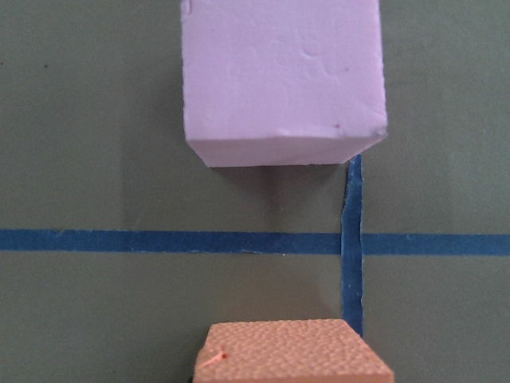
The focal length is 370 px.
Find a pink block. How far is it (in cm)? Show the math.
Location: (279, 71)
Endpoints: (183, 84), (383, 79)
Span in pixels = √((383 - 183)² + (84 - 79)²) = 200 px
Physical span ≈ 6.2 cm
Distance from the camera = focal length · physical span / span in pixels = 370 · 6.2 / 200 = 11.5 cm
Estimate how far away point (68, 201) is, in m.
0.170
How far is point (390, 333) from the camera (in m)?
0.168
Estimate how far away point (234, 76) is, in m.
0.114
